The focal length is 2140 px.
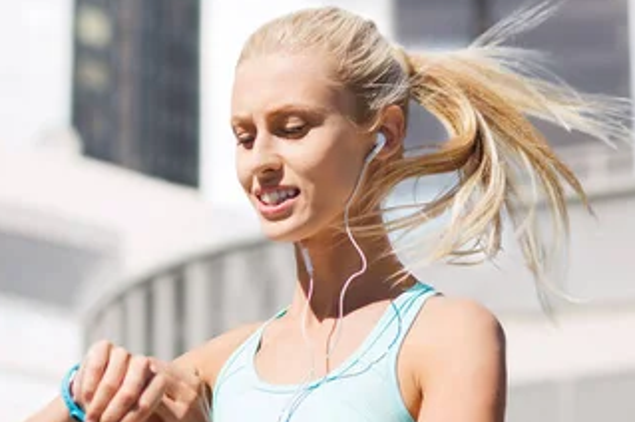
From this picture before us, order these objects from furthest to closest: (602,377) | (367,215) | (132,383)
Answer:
(602,377) > (367,215) > (132,383)

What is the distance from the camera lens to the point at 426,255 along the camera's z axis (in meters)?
3.11

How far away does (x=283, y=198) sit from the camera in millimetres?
3006

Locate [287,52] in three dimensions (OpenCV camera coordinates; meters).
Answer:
(-0.04, -0.22, 3.03)

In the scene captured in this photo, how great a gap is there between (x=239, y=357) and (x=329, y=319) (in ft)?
0.49

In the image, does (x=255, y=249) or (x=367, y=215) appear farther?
(x=255, y=249)

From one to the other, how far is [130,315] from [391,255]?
183 ft

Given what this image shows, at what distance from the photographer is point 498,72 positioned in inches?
129

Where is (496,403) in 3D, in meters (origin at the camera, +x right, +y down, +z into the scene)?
(0.24, 0.26, 2.84)

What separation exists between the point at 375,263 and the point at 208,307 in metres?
52.3

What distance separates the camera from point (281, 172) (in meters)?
2.99

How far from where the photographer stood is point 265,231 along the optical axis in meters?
2.98

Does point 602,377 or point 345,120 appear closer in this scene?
point 345,120

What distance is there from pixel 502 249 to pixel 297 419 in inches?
16.7

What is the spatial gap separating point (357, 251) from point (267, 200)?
228 millimetres

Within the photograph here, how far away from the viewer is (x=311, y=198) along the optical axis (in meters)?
3.00

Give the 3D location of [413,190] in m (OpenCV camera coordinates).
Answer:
(0.14, -0.03, 3.13)

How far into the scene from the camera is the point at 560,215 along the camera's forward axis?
3.22 m

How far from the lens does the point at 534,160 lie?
3190 mm

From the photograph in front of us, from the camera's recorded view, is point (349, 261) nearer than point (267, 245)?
Yes

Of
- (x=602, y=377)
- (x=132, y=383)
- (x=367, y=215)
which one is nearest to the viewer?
(x=132, y=383)

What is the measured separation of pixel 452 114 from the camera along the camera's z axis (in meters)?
3.21

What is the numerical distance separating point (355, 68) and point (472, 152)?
0.25 metres
